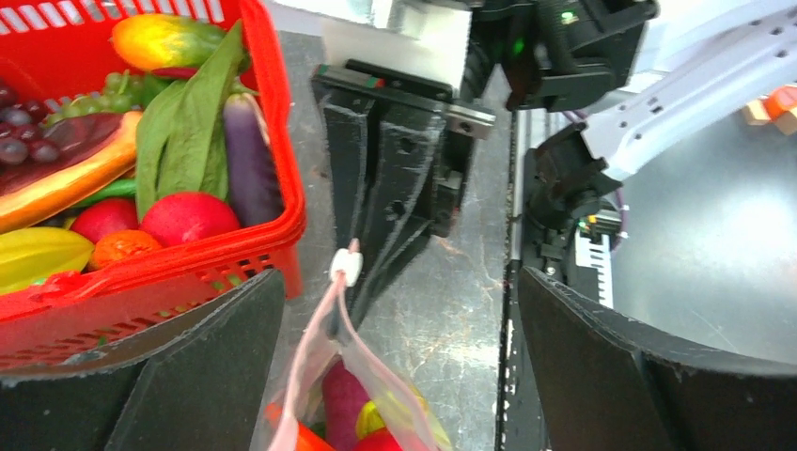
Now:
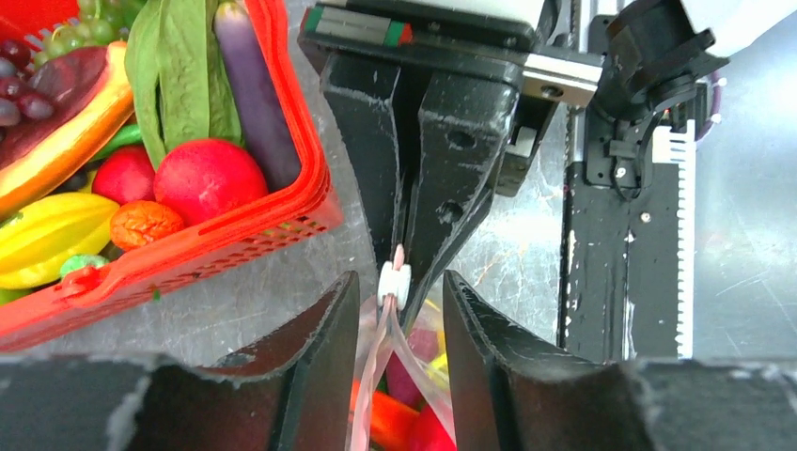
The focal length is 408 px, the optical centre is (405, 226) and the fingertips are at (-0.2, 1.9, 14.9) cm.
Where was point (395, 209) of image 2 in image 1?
[356, 209]
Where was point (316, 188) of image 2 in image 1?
[295, 225]
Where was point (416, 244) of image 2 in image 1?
[369, 240]
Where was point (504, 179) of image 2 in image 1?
[439, 214]
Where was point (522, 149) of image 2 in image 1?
[451, 184]
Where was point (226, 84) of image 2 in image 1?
[222, 154]
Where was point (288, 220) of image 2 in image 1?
[264, 250]
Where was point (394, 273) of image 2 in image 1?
[348, 255]
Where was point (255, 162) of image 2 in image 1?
[236, 217]
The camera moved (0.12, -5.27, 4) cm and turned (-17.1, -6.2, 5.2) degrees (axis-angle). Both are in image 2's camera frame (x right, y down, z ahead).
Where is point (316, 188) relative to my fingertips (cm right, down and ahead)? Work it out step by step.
Same point in image 1: (295, 225)
Lens distortion: small
Without the rotation = (295, 225) rotated by (17.1, 6.2, -5.2) degrees = (333, 109)
Shift in y = 109 - 188 = -79 px
Pixels from centre = 109 - 226 = -117 px
Depth = (focal length * move down - pixels from centre * move ahead) / shift = (408 * (-5.27) - (-117) * 4) / (-79) = (-2150.16 - (-468)) / (-79) = -1682.16 / (-79) = 21.3 cm
Right of the camera = (x - centre x) * depth / focal length = (316 - 405) * 21.3 / 408 = -4.6 cm
Down from the camera = (y - centre y) * depth / focal length = (188 - 226) * 21.3 / 408 = -2.0 cm
From the fingertips = (right, down, depth) - fingertips = (-4.6, -2.0, 21.3) - (-0.2, 1.9, 14.9) = (-4.4, -3.9, 6.4) cm
Between the fingers? no
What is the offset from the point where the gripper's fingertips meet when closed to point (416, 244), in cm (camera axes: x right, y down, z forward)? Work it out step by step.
Same point in image 1: (369, 240)
Lens distortion: small
Without the rotation = (369, 240) rotated by (17.1, 6.2, -5.2) degrees = (409, 117)
Shift in y = 117 - 244 = -127 px
Pixels from centre = 117 - 226 = -109 px
Depth = (focal length * move down - pixels from centre * move ahead) / shift = (408 * (-5.27) - (-109) * 4) / (-127) = (-2150.16 - (-436)) / (-127) = -1714.16 / (-127) = 13.5 cm
Right of the camera = (x - centre x) * depth / focal length = (416 - 405) * 13.5 / 408 = 0.4 cm
Down from the camera = (y - centre y) * depth / focal length = (244 - 226) * 13.5 / 408 = 0.6 cm
From the fingertips = (right, down, depth) - fingertips = (0.4, 0.6, 13.5) - (-0.2, 1.9, 14.9) = (0.6, -1.3, -1.4) cm
Between the fingers? no
